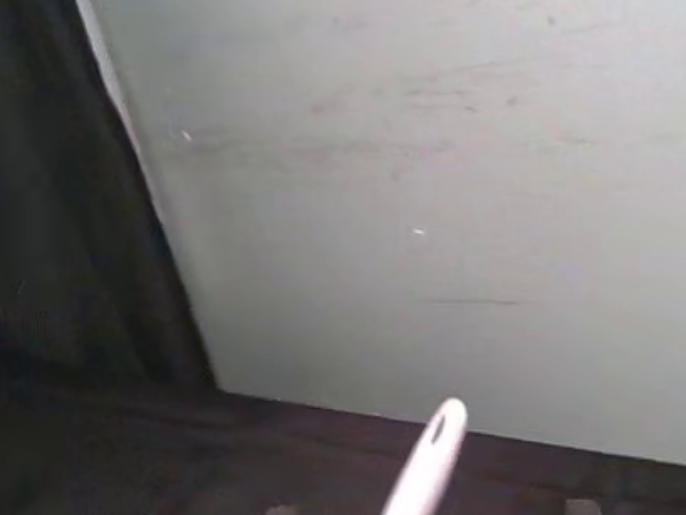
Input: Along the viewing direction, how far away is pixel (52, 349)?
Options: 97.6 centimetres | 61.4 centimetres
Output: 97.6 centimetres
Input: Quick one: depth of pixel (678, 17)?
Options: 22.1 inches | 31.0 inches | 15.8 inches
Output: 22.1 inches
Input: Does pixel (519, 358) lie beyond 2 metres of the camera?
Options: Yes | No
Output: No
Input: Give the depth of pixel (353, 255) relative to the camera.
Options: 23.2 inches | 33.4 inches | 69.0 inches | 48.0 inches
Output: 33.4 inches
